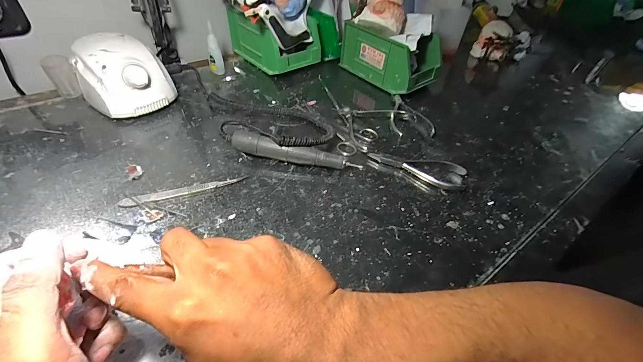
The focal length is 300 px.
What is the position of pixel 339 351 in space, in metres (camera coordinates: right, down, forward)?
(0.010, 0.095, 0.170)

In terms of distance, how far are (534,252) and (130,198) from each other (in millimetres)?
438

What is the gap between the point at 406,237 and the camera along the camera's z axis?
32.2 centimetres

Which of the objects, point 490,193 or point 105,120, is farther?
point 105,120

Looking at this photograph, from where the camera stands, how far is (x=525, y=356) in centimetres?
18.7

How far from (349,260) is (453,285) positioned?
3.94 inches

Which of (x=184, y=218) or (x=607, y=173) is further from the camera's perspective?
(x=607, y=173)

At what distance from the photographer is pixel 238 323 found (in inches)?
6.11

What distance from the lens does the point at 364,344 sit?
17.4 centimetres

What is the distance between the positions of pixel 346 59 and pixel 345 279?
1.508 ft

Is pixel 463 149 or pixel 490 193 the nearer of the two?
pixel 490 193

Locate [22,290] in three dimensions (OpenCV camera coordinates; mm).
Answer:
(-144, 53, 147)

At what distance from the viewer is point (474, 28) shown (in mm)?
894

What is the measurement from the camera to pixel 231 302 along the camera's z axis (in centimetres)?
15.8

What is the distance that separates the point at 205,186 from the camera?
0.35 m

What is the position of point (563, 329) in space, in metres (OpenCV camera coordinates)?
(0.153, 0.094, 0.193)

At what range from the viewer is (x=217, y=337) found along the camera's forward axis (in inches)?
5.96

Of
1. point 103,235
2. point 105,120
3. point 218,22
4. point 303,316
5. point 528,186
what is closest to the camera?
point 303,316

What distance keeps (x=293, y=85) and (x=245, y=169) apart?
24.2cm

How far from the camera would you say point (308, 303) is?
17.7 cm

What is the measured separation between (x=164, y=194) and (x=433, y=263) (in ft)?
0.97

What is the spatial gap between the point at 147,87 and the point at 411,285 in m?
0.43

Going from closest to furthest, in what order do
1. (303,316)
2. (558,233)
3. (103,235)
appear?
1. (303,316)
2. (103,235)
3. (558,233)
